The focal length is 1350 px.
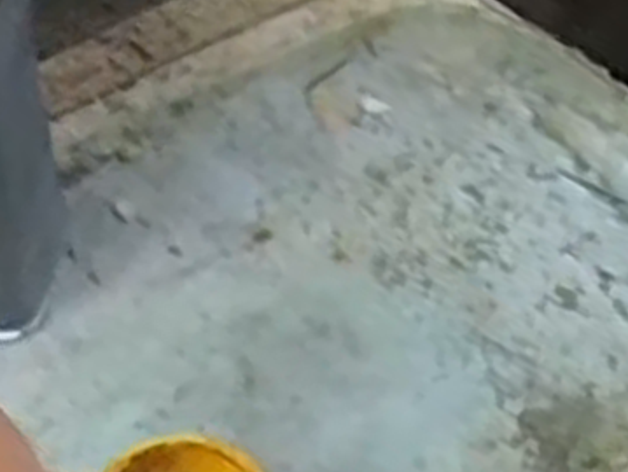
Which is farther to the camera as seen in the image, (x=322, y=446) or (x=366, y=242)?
(x=366, y=242)

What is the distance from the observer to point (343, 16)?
1051 millimetres

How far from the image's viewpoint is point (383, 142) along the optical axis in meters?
0.946

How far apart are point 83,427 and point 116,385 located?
0.112ft

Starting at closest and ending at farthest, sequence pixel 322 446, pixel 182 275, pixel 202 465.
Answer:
pixel 202 465
pixel 322 446
pixel 182 275

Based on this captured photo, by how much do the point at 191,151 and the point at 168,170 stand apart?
0.024 metres

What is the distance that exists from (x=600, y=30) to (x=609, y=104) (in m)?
1.011

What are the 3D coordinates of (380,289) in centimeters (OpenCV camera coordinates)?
(4.0, 3.3, 85.2)

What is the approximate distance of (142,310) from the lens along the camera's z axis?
845 millimetres

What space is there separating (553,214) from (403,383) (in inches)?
6.75

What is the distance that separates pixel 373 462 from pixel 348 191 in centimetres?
21.3

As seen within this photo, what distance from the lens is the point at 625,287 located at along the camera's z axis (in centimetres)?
86.0

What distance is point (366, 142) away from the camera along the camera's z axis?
946mm

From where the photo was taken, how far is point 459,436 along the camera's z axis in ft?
2.552

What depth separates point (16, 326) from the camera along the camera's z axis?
824 millimetres

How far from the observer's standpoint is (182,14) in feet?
3.407

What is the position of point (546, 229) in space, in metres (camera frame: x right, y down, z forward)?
(0.148, -0.005, 0.889)

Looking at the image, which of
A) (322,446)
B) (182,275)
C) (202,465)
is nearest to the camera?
(202,465)

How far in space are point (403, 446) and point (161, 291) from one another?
184 mm

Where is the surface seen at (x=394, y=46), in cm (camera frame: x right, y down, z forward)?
(6.0, -14.2, 101.5)

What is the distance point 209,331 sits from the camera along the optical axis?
2.727ft

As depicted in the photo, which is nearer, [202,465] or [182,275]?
[202,465]
